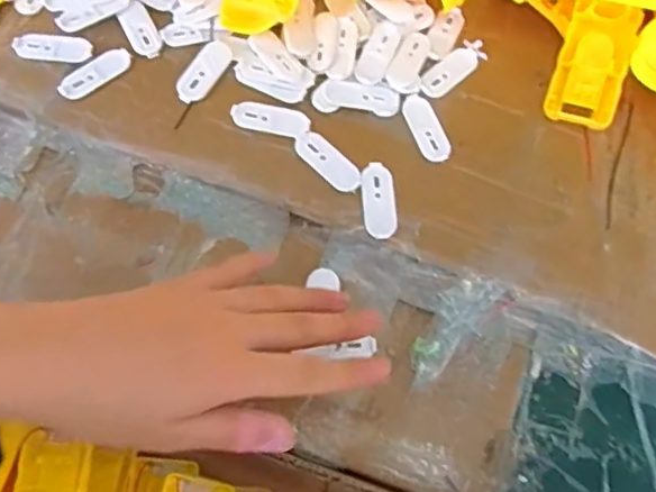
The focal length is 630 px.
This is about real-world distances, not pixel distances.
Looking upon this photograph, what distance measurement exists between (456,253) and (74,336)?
0.227 metres

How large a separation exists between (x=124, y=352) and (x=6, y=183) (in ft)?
0.651

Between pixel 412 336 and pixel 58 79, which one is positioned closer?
pixel 412 336

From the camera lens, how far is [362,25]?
1.453ft

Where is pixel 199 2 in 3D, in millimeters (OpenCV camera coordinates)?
(-90, -170, 443)

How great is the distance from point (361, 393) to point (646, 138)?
266 mm

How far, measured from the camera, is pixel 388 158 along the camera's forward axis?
40.9 centimetres

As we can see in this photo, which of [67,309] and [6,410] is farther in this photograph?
[67,309]

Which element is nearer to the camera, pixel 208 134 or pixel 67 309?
pixel 67 309

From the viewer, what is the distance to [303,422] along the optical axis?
1.176ft

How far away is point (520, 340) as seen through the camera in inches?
15.15

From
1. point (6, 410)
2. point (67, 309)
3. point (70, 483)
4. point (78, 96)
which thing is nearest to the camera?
point (6, 410)

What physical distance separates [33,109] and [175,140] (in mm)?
96

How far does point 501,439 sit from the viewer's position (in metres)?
0.366

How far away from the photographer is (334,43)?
43.6 cm

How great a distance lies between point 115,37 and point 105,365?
0.860 feet

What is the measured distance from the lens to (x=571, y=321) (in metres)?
0.391

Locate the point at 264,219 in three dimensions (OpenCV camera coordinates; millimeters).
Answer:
(-40, -17, 399)

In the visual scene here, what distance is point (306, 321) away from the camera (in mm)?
311

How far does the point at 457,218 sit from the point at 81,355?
0.237m

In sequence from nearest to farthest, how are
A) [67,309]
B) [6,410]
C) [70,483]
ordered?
[6,410] < [67,309] < [70,483]

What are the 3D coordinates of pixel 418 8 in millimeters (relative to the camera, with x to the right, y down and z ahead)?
(65, -170, 454)

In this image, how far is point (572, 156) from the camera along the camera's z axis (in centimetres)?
41.9
